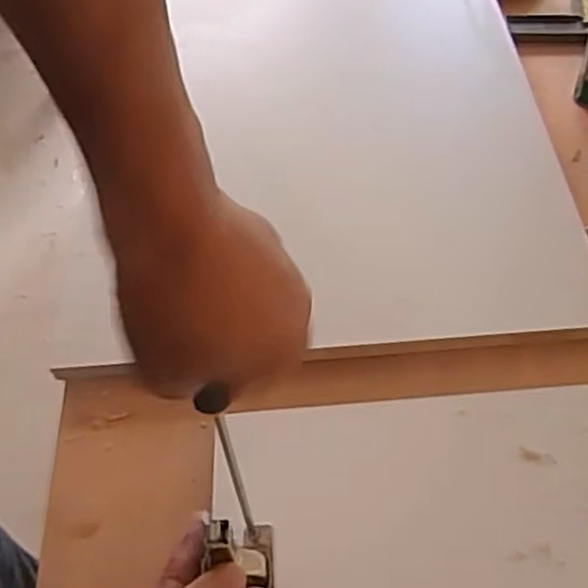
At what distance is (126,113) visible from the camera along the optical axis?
26.1cm

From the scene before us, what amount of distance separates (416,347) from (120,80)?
416mm

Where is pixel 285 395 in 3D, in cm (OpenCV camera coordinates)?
(-0.6, 7.9, 59.1)

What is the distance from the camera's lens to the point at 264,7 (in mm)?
924

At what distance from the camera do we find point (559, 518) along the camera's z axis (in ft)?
1.698

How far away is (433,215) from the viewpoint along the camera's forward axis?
28.78 inches

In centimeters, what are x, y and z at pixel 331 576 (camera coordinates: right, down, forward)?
(2.7, 19.6, 53.0)

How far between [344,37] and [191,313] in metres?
0.688

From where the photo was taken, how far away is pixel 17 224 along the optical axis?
185.0 cm

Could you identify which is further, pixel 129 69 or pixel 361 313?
pixel 361 313

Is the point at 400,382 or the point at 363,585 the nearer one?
the point at 363,585

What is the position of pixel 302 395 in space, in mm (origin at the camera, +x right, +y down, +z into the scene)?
(7, 79, 592)

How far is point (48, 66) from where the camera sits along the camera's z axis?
0.887ft

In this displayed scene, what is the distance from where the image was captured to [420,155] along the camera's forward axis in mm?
780

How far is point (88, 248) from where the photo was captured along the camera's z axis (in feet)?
5.960

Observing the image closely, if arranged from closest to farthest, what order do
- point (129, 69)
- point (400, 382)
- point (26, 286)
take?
point (129, 69) → point (400, 382) → point (26, 286)

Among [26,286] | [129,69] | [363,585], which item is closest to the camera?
[129,69]

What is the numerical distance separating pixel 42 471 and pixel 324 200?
114.8 centimetres

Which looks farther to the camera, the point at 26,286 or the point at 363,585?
the point at 26,286

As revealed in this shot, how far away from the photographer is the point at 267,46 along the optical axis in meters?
0.884

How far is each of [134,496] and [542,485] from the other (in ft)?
0.987

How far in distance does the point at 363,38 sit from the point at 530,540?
0.620 m

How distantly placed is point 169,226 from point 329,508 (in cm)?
33.2
